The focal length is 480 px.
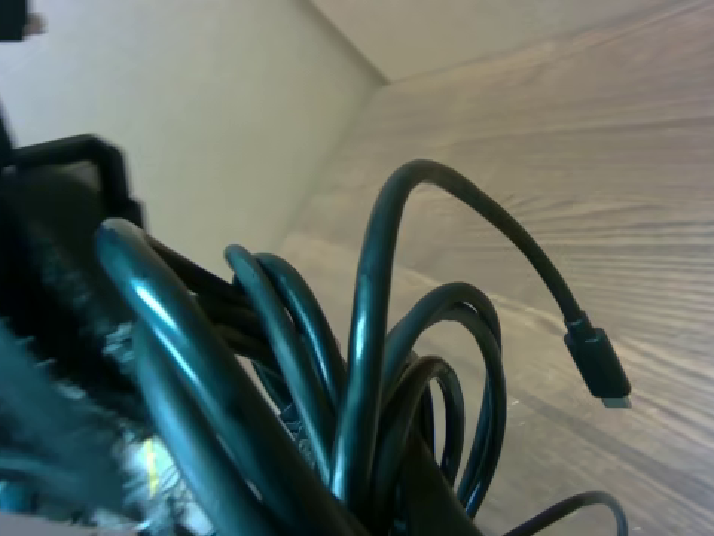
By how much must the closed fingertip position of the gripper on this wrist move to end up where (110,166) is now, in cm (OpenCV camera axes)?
(-8.3, -6.7, 6.3)

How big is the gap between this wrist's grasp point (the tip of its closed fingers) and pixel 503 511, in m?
0.33

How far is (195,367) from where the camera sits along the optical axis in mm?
64

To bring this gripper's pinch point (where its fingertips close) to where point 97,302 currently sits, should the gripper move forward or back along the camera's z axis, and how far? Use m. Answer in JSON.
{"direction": "forward", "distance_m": 0.026}

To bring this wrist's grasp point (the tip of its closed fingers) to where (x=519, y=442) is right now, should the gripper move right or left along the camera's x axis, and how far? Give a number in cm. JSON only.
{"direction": "right", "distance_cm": 12.9}

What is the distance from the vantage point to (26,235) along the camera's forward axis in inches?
4.93

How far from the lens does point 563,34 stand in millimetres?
631

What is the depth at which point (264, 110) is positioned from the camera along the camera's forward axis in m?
0.96

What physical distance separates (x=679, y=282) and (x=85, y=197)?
38.6cm

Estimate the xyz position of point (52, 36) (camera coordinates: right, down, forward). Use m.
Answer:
(-0.489, -0.373, 0.792)

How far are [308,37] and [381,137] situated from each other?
0.865 feet

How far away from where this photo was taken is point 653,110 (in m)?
0.45

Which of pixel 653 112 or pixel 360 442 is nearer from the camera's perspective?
pixel 360 442

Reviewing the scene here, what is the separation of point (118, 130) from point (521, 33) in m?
0.68

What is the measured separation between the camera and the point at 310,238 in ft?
3.00

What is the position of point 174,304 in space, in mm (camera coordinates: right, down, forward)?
(-26, 5, 69)

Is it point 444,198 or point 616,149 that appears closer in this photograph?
point 616,149

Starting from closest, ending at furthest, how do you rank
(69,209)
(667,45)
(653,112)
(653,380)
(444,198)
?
(69,209) → (653,380) → (653,112) → (667,45) → (444,198)

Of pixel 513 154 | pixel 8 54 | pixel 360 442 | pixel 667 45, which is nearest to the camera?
pixel 360 442

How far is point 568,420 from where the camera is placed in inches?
14.33

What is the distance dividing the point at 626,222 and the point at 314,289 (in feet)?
1.62

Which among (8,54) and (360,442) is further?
(8,54)

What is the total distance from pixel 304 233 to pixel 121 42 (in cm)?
44.9

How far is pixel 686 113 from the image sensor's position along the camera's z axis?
0.42m

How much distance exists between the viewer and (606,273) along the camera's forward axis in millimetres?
403

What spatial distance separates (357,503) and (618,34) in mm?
645

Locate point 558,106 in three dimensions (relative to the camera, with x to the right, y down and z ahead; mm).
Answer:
(241, -193, 564)
